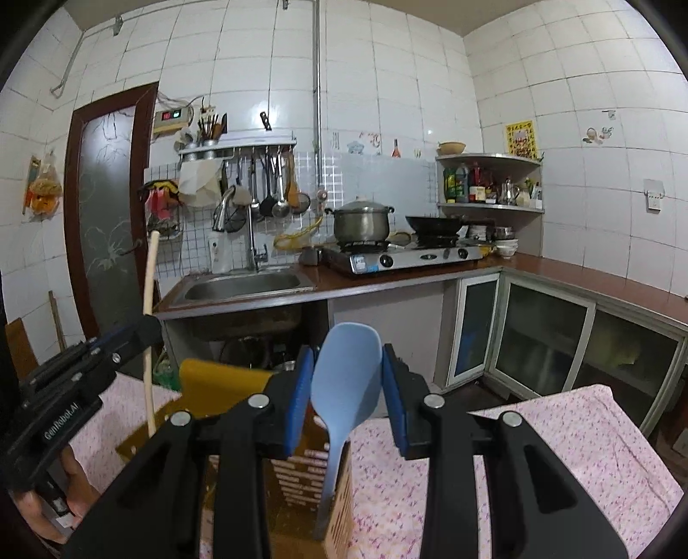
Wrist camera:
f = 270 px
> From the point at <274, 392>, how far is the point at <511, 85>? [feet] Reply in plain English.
My estimate is 7.4 feet.
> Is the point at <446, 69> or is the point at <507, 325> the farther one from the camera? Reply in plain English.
It's the point at <446, 69>.
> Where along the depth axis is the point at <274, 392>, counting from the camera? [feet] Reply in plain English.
About 0.3 feet from the camera.
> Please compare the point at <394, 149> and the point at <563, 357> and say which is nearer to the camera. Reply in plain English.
Pretty sure it's the point at <563, 357>.
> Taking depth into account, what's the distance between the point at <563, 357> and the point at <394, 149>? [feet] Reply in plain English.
Somewhere around 4.8 feet.
